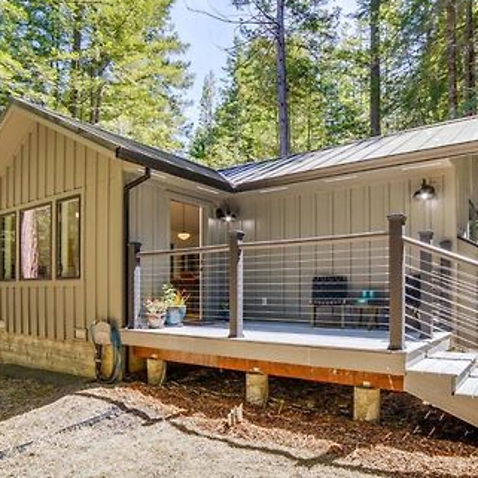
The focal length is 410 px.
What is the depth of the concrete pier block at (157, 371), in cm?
521.1
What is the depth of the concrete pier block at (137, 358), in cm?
542.2
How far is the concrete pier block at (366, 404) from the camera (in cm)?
381.5
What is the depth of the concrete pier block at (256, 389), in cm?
443.4
